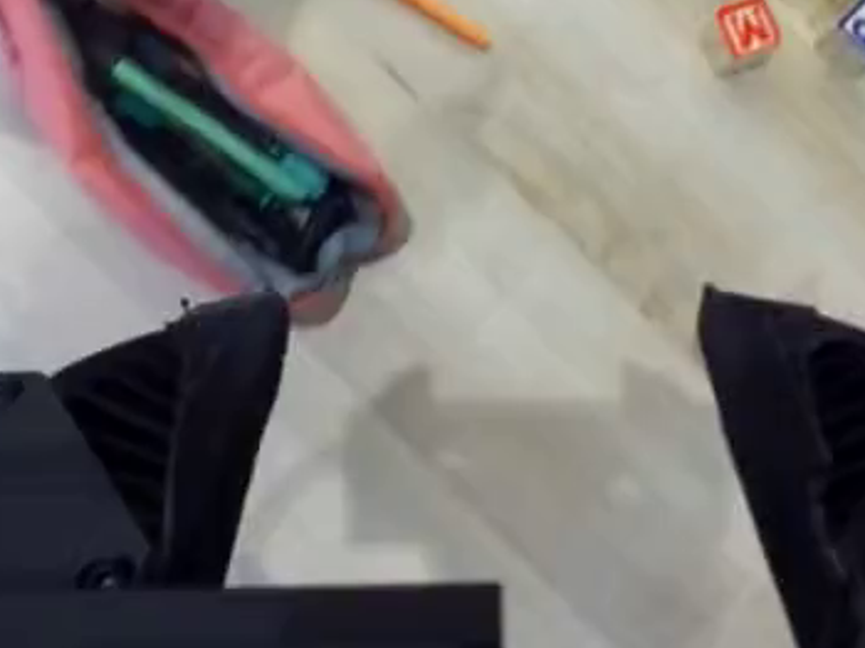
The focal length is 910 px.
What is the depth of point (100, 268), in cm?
47.2
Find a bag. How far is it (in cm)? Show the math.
Position in the image: (198, 134)
Endpoints: (94, 196), (257, 33)
Size in pixels = sqrt((257 - 94)^2 + (196 - 33)^2) = 231 px
True size ≈ 10.5 cm
Depth = focal length * true size / size in pixels = 910 * 10.5 / 231 = 41.4 cm
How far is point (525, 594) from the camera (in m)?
0.47
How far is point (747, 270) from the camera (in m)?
0.50
